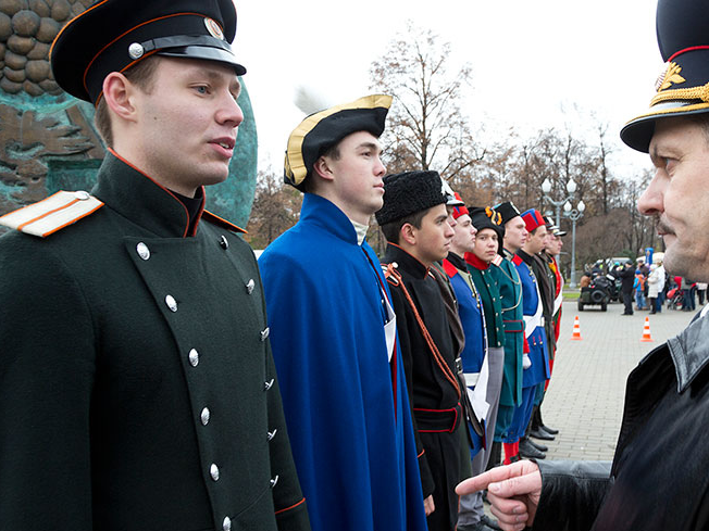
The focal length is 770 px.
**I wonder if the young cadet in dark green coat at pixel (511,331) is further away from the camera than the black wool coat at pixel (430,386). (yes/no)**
Yes

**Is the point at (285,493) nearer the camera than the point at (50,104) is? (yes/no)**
Yes

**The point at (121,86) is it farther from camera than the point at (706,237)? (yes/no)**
Yes

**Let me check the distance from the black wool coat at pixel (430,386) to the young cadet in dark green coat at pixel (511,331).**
Approximately 177 cm

